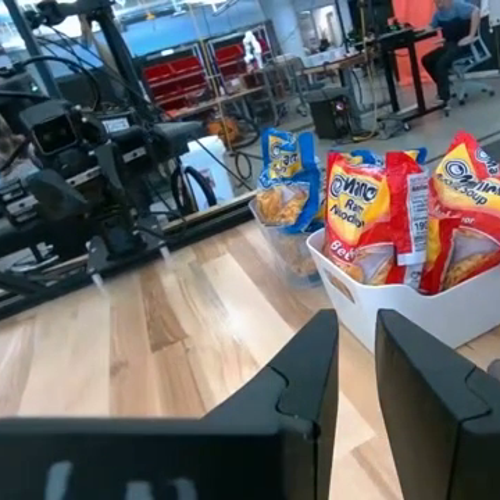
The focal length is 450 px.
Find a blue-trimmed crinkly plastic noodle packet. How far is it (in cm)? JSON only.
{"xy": [289, 181], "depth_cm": 47.3}
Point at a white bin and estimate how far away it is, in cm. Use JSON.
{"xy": [474, 306], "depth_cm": 33.0}
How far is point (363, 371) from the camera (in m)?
0.333
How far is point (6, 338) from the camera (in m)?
0.537
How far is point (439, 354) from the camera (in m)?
0.079
